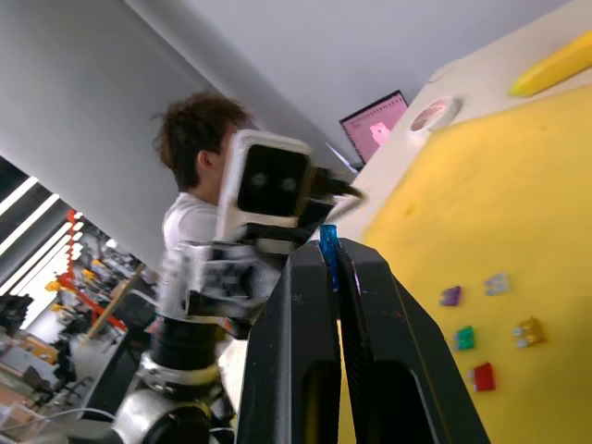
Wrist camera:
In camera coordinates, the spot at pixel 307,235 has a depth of 209 mm.
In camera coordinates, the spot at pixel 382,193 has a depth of 619 mm.
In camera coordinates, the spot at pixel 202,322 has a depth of 284 mm.
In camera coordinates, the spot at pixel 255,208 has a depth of 211 mm.
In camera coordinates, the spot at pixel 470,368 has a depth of 252 mm.
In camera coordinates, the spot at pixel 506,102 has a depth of 525 mm.
